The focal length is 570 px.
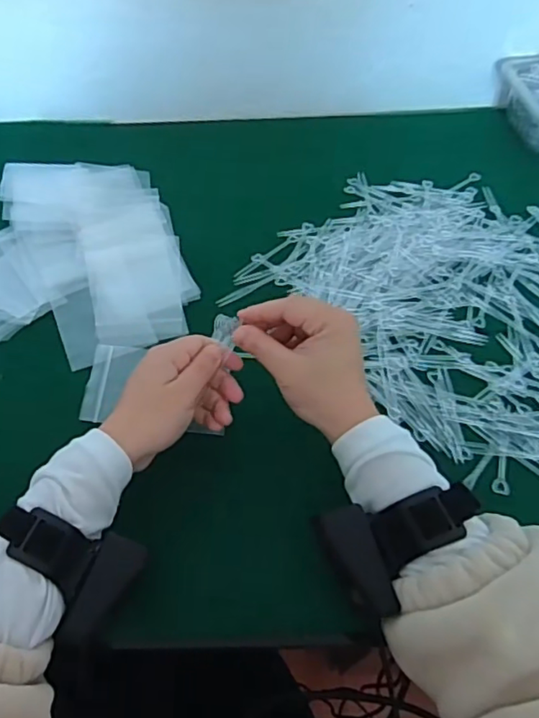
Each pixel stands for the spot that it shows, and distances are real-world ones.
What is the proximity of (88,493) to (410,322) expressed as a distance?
32.8cm

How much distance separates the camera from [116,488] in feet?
1.243

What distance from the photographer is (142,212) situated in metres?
0.601

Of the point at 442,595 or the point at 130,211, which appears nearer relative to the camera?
the point at 442,595

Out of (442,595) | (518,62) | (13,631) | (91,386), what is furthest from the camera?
(518,62)

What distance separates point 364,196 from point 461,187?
11.1 centimetres

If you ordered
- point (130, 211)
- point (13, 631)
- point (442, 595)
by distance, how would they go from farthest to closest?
point (130, 211) > point (442, 595) > point (13, 631)

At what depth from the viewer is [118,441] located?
0.384m

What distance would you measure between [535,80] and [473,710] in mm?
645

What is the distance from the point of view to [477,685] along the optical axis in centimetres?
33.5

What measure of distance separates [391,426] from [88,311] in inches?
11.62

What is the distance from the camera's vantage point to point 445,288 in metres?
0.577

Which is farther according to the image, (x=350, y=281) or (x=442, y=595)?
(x=350, y=281)

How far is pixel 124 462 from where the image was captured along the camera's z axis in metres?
0.383

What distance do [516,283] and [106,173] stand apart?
1.409 feet

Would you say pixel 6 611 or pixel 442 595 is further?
pixel 442 595

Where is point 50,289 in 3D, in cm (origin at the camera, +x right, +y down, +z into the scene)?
(-21.2, -6.6, 53.5)

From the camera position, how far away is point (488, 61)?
29.30 inches

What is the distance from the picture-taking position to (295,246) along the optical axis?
599 mm

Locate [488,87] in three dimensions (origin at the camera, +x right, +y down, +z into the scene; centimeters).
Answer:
(25.1, -31.7, 74.7)

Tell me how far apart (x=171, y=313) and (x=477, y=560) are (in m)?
0.322

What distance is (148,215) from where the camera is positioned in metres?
0.600

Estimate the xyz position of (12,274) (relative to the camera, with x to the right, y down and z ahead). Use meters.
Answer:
(-0.253, -0.083, 0.542)
